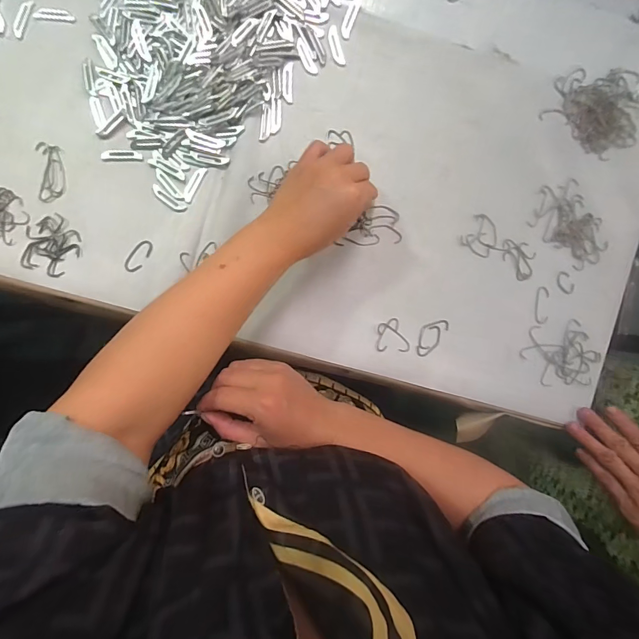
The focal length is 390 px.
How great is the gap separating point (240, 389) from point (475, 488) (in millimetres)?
224

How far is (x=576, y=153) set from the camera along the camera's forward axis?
0.437 metres

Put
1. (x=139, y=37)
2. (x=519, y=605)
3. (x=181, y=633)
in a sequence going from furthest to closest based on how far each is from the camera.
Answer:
(x=139, y=37)
(x=519, y=605)
(x=181, y=633)

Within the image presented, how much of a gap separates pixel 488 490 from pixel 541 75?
0.441 m

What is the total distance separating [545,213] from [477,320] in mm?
141

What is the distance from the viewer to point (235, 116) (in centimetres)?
41.4

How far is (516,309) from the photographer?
0.445 metres

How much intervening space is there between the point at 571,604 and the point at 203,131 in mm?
485

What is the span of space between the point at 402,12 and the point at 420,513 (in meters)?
0.495

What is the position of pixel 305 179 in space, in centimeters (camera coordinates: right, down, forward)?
(-1.2, -12.2, 34.3)

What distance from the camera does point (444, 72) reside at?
433 mm

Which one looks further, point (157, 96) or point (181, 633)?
point (157, 96)

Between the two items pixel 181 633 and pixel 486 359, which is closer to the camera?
pixel 181 633

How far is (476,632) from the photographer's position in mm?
203

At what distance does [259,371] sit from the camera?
1.105 feet

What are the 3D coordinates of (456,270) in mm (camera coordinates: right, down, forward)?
(154, -55, 442)

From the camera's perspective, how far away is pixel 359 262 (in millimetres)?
432

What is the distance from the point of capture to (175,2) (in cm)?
40.9

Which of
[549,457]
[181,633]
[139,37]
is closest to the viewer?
[181,633]

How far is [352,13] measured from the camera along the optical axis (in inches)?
16.67

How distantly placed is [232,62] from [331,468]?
1.332ft

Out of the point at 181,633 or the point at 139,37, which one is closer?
the point at 181,633

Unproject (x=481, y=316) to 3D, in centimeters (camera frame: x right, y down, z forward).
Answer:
(18.2, -0.4, 44.4)
